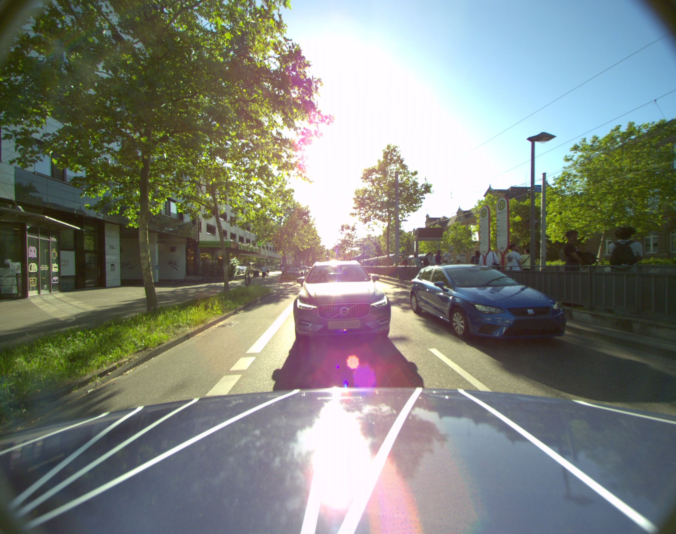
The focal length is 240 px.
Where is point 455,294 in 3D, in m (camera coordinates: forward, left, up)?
(5.19, -2.54, -0.54)

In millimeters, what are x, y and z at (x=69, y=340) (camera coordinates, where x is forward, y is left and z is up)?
(4697, 5337, -1391)

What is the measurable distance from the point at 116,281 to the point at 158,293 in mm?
5052

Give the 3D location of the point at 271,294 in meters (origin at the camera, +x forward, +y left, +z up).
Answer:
(13.69, 3.92, -1.44)

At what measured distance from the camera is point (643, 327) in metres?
4.27

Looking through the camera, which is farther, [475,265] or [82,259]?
[82,259]

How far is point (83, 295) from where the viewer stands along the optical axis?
40.4ft

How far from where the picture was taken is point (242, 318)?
7960 millimetres

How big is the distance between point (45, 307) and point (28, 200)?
17.4ft

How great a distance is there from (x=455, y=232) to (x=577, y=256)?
48.5 meters

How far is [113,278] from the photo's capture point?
15.9 metres

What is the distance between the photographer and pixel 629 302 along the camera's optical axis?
4.28 meters

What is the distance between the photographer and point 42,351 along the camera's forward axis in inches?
162

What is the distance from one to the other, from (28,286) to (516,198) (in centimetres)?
6829

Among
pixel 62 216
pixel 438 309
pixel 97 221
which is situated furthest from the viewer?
pixel 97 221

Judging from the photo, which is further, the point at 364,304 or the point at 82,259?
the point at 82,259

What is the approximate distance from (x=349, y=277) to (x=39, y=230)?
1408 cm

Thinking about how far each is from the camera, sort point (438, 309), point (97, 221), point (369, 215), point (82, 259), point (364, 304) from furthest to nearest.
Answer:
point (369, 215)
point (97, 221)
point (82, 259)
point (438, 309)
point (364, 304)

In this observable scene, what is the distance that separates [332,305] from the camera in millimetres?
4251

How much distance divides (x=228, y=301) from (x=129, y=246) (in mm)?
22492

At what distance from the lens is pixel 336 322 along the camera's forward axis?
416 centimetres

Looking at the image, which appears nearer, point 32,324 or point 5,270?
point 32,324

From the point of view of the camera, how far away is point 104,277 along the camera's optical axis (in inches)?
596
